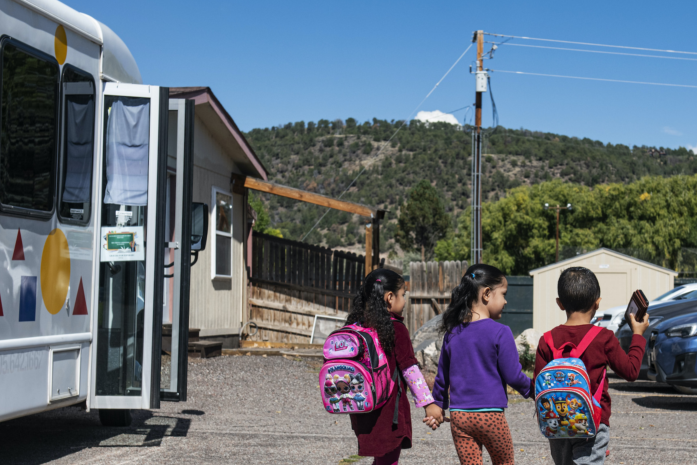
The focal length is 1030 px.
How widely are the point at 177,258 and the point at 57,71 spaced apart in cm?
199

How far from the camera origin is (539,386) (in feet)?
15.1

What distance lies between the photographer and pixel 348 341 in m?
4.85

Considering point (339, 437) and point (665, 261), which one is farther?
point (665, 261)

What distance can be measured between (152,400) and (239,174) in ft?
35.7

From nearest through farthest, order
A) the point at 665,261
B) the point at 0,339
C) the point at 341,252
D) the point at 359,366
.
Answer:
the point at 359,366, the point at 0,339, the point at 341,252, the point at 665,261

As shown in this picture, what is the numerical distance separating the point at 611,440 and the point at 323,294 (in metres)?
11.0

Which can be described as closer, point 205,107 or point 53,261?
point 53,261

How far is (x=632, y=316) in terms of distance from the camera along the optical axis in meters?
4.57

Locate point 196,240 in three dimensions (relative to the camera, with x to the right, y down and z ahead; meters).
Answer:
(-1.27, 0.07, 8.83)

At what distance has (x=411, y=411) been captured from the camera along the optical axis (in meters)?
11.8

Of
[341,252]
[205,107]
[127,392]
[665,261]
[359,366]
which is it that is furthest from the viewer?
[665,261]

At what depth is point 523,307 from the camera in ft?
86.7

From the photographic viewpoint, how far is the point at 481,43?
26.8 meters

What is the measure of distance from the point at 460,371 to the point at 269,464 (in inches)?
141

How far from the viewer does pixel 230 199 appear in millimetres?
18452

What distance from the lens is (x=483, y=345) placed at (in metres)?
4.78

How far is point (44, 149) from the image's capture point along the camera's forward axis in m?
7.66

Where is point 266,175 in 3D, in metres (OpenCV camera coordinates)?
(-1.59, -1.11, 20.51)

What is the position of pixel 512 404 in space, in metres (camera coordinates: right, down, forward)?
(1.96, 2.06, 12.06)

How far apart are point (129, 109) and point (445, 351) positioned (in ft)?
15.4

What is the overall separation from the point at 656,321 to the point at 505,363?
29.6ft
